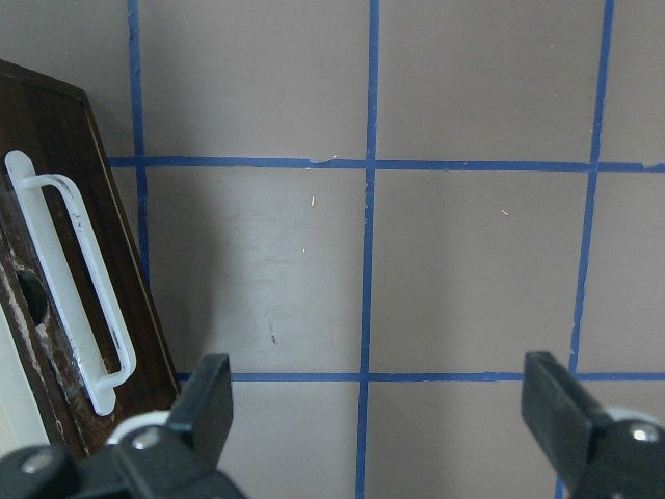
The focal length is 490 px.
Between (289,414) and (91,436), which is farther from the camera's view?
(289,414)

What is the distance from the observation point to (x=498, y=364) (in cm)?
54.5

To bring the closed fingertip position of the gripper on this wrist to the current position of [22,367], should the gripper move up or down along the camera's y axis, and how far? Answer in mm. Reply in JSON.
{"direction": "down", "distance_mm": 36}

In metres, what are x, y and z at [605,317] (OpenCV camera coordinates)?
(0.294, 0.078, 0.541)

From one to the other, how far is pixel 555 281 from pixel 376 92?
0.919 feet

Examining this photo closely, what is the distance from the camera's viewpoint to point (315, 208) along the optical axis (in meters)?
0.508

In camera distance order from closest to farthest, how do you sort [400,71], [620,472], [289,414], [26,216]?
[620,472]
[26,216]
[400,71]
[289,414]

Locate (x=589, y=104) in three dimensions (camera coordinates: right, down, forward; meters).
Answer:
(0.257, -0.148, 0.501)

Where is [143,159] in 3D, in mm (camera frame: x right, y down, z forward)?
(-199, -89, 492)

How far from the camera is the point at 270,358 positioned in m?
0.533

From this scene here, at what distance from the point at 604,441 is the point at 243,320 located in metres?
0.451

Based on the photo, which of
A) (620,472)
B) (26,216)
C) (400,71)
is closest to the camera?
(620,472)

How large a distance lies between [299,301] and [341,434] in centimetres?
16.2

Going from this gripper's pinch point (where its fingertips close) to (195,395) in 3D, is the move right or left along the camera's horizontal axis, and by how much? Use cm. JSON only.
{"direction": "left", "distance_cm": 4.7}

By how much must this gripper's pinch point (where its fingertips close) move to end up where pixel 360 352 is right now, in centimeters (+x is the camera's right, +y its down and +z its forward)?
(1.0, 7.8, 37.7)

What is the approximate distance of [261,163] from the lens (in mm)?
498

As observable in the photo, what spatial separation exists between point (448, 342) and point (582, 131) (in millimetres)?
264

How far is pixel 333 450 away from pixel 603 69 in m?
0.502

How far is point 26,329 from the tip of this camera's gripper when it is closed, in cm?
26.1

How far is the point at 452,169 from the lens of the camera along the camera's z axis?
0.507 metres

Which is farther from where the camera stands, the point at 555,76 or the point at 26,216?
the point at 555,76

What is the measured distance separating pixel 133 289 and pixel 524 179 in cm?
41.3

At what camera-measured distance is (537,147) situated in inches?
19.93

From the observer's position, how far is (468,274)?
0.526m

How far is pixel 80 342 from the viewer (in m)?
0.353

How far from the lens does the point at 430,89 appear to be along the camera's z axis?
0.493m
